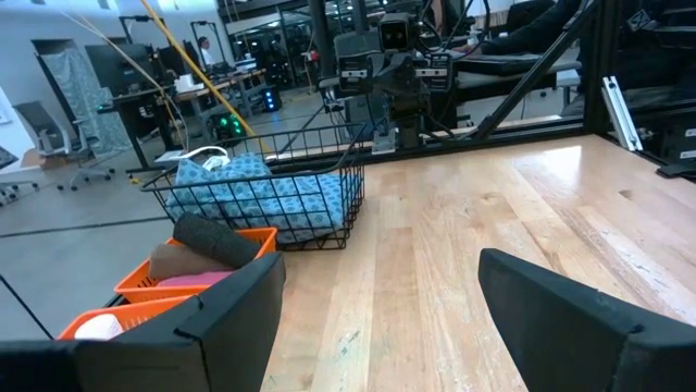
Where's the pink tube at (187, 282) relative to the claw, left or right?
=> Measured against the claw, the pink tube at (187, 282) lies left.
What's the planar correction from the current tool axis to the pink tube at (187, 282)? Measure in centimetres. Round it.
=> The alignment correction needed for the pink tube at (187, 282) in the tool frame is 19 centimetres left and 16 centimetres down.
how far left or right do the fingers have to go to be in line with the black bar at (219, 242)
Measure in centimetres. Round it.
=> The off-center distance of the black bar at (219, 242) from the gripper centerline is 16 centimetres left.
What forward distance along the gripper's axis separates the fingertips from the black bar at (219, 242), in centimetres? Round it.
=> The forward offset of the black bar at (219, 242) from the gripper's fingertips along the gripper's axis is 27 centimetres.
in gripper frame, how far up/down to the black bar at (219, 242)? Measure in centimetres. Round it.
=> For the arm to point straight at the black bar at (219, 242), its up/down shift in the gripper's own frame is 13 centimetres down.
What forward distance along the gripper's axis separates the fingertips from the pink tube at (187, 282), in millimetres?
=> The forward offset of the pink tube at (187, 282) from the gripper's fingertips along the gripper's axis is 235 millimetres.
